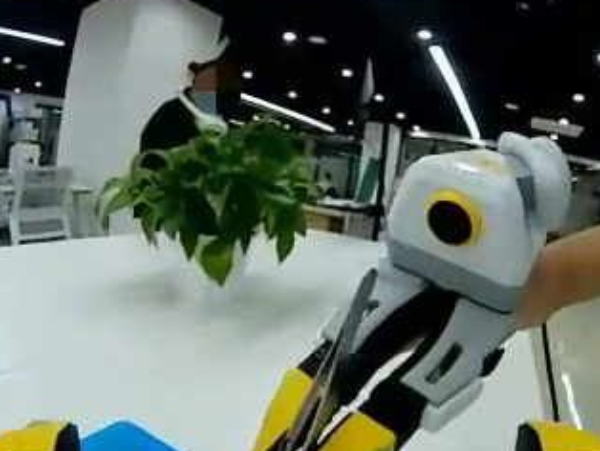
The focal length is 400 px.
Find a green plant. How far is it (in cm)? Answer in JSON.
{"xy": [237, 184], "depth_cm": 63.0}
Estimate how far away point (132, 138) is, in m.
3.029
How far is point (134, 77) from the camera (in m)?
2.917
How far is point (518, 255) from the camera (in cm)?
16.1
